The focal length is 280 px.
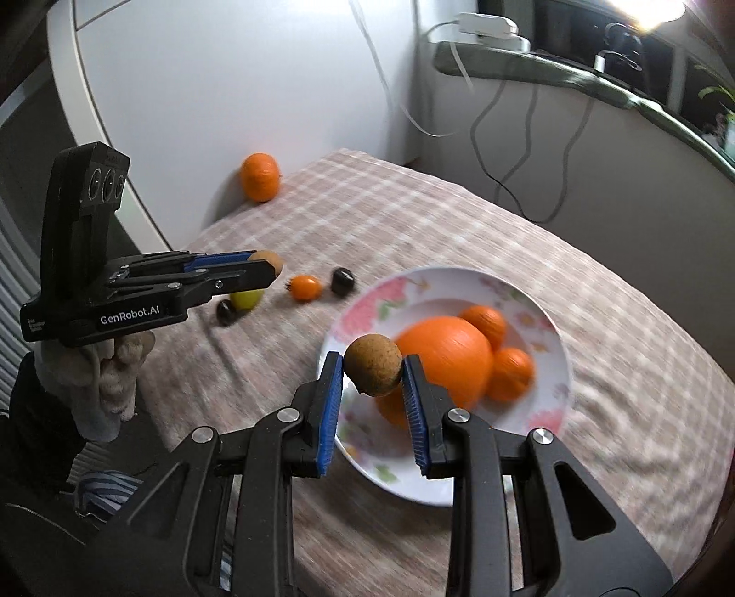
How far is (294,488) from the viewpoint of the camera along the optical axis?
156mm

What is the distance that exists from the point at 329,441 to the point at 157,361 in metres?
0.266

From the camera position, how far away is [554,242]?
0.281 meters

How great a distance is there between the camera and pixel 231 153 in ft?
1.173

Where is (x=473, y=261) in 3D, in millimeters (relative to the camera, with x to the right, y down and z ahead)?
(106, -30, 273)

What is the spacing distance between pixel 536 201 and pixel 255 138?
56.4 centimetres

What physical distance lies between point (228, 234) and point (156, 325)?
0.272m

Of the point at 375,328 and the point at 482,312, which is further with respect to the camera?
the point at 375,328

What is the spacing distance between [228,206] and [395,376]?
41.3 cm

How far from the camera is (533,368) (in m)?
0.162

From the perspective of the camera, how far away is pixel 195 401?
0.202 metres

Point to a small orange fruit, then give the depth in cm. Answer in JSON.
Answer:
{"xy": [305, 286], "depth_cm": 25.4}

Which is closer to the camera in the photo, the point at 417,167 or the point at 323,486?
the point at 323,486

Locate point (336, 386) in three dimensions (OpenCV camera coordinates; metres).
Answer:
(-0.012, 0.036, 0.101)

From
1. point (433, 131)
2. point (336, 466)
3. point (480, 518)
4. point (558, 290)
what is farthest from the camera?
point (433, 131)

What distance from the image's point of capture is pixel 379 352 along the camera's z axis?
115mm

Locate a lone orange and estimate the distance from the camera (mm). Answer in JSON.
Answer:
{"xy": [260, 177], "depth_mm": 355}

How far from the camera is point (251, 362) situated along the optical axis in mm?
225

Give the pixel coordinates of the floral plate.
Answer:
[440,478]

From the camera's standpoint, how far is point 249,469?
0.053 metres

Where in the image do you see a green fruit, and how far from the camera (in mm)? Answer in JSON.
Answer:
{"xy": [245, 299], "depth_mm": 248}
